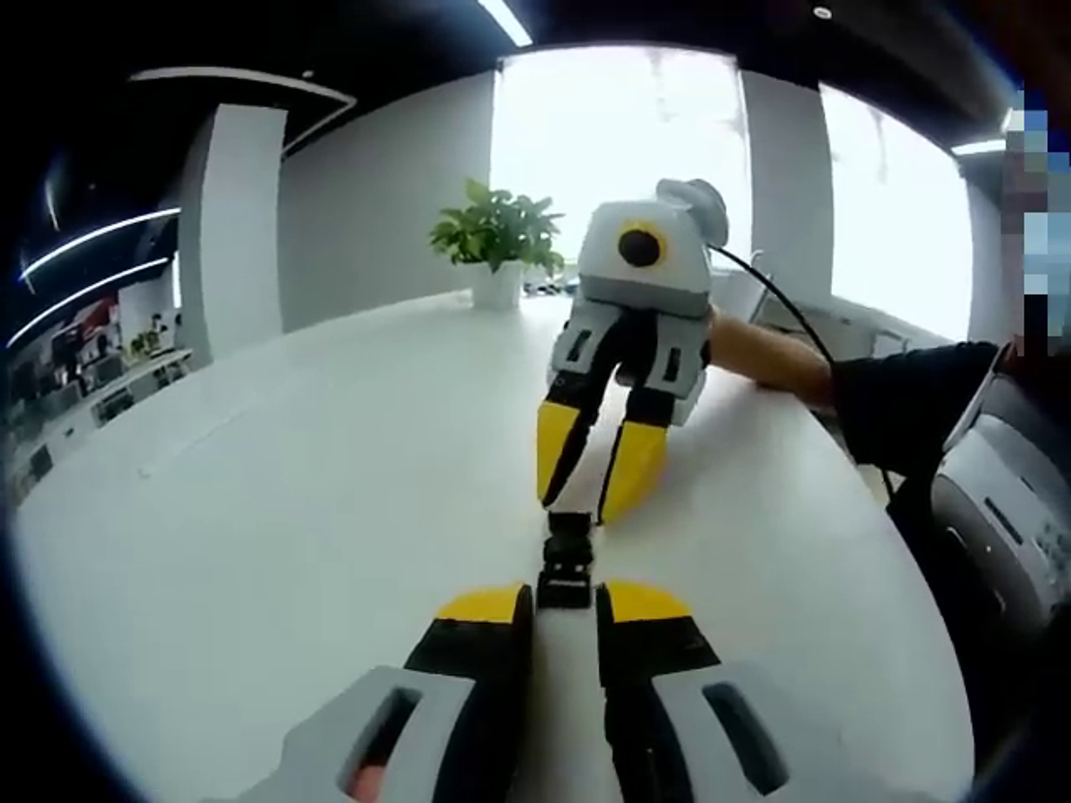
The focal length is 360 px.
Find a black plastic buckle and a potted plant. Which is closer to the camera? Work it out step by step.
Black plastic buckle: at (563, 586), depth ~ 13.0 cm
Potted plant: at (504, 233), depth ~ 79.3 cm
Comparison: 13.0 < 79.3
Closer to the camera: black plastic buckle
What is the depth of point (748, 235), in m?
1.763
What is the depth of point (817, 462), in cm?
21.1
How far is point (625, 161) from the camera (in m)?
1.737
